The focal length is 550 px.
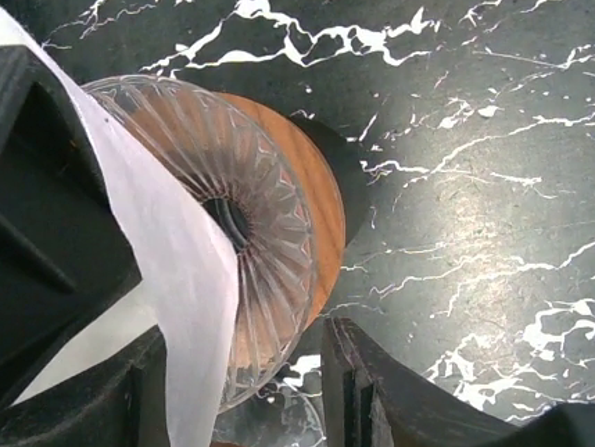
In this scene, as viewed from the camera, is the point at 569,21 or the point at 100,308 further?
the point at 569,21

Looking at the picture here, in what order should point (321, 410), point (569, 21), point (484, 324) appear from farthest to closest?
point (321, 410) → point (484, 324) → point (569, 21)

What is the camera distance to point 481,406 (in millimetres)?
332

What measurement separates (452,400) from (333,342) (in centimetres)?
4.6

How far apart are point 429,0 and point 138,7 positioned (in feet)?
0.567

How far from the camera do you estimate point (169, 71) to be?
1.121 feet

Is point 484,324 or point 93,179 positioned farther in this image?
point 484,324

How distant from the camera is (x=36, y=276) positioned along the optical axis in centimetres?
10.8

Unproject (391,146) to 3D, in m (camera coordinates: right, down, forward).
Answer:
(0.055, -0.044, 0.323)

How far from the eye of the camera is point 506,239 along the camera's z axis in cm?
31.7

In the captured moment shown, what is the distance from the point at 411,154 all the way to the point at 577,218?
0.099 metres

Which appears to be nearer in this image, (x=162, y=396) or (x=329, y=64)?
(x=162, y=396)

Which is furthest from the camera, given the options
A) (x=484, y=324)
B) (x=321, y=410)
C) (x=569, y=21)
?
(x=321, y=410)

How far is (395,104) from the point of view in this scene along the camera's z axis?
31.9cm

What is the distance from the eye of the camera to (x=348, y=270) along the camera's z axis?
0.337 metres

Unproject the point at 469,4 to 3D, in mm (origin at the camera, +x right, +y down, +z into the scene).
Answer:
(93, -118, 306)

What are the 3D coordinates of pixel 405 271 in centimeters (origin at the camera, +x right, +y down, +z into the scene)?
(6.5, 2.9, 33.0)

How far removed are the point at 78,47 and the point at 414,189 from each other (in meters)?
0.229

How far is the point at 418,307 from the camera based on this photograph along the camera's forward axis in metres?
0.331

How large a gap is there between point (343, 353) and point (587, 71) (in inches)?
10.16

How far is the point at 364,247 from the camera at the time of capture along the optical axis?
1.093 feet

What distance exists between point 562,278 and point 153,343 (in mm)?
270

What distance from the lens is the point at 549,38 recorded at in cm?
30.0
